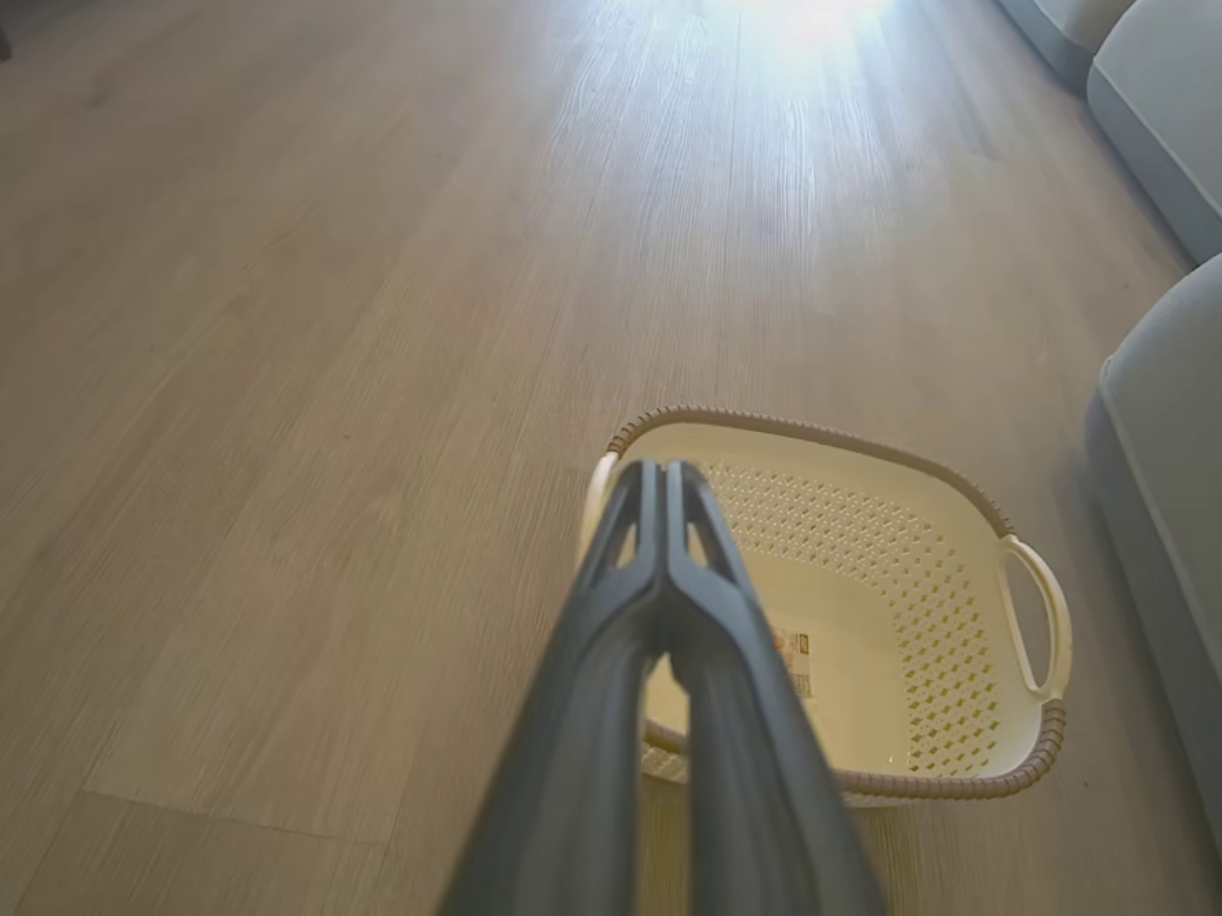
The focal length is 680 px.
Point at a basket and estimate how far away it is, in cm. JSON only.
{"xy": [879, 545], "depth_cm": 55.2}
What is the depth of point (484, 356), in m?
0.682
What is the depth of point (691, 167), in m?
1.013
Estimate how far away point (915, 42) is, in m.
1.630
